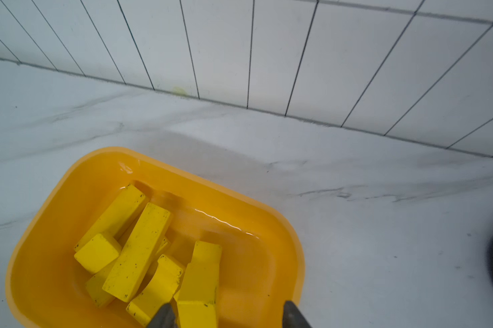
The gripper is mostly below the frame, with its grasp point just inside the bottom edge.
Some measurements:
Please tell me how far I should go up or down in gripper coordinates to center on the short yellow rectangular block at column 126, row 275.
down 8.4 centimetres

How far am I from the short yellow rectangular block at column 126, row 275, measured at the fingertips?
approx 16.4 centimetres

